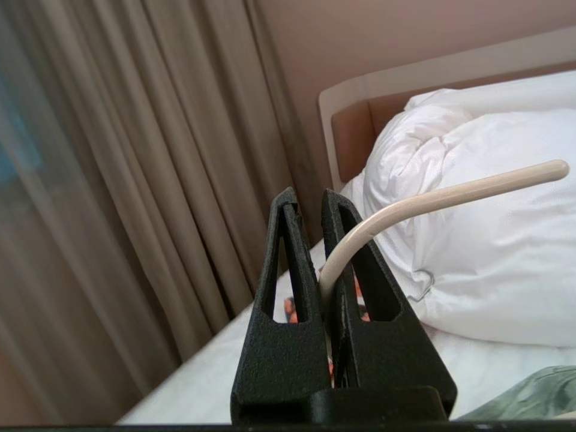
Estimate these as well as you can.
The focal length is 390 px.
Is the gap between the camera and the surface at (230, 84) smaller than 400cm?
yes

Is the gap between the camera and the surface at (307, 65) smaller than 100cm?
no

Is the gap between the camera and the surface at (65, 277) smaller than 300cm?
yes

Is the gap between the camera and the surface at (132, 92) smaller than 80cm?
no

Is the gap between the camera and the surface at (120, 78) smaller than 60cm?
no

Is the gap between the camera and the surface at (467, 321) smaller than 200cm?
yes

